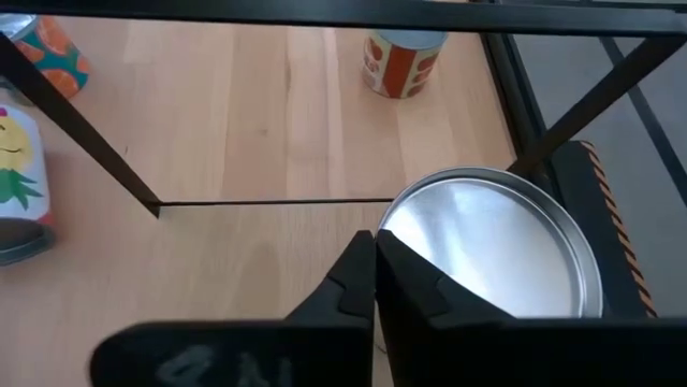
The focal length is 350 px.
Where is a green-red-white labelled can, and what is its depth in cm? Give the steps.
Location: (27, 237)
Edge pixels: (26, 114), (26, 257)
Span in the image = 257 - 114 = 143 px
Physical span: about 9.5 cm
Distance from the camera = focal length * physical span / span in the image = 350 * 9.5 / 143 = 23.3 cm
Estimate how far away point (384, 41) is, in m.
0.261
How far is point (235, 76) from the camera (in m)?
0.303
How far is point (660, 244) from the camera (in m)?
1.168
